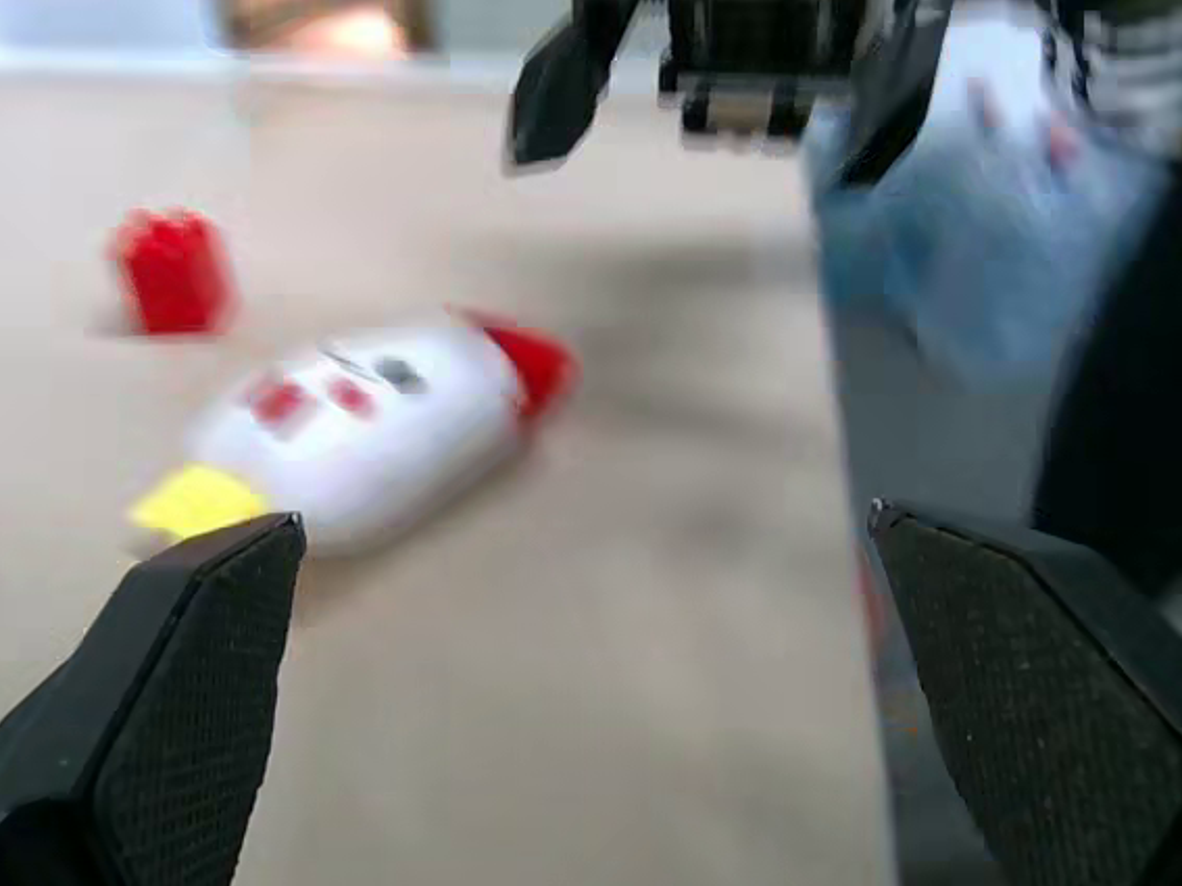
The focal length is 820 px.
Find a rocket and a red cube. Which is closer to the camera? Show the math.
Rocket: pixel (359, 420), depth ≈ 21.2 cm
Red cube: pixel (174, 269), depth ≈ 30.7 cm
Depths: 21.2 < 30.7
Answer: rocket
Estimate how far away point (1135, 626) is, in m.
0.066
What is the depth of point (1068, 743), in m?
0.067
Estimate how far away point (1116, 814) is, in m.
0.062
